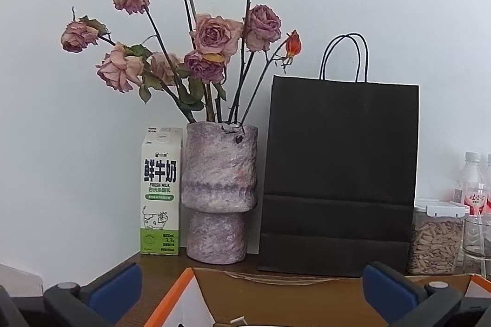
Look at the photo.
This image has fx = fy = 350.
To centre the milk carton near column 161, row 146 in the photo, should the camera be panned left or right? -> left
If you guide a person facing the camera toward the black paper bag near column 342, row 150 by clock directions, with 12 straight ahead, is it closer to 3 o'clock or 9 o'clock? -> 9 o'clock
